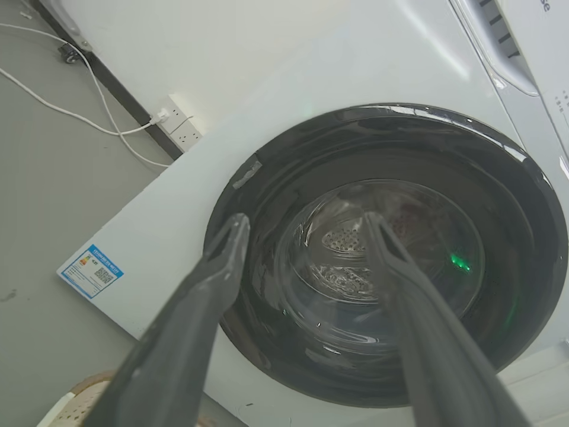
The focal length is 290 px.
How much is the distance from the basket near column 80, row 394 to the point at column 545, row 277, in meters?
0.632 m
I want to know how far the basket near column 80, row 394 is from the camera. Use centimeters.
38.8 cm
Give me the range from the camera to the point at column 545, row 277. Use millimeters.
359 mm
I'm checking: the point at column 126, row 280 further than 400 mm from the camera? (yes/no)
yes
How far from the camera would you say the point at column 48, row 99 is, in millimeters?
786 mm
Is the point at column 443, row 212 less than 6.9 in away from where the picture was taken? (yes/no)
no
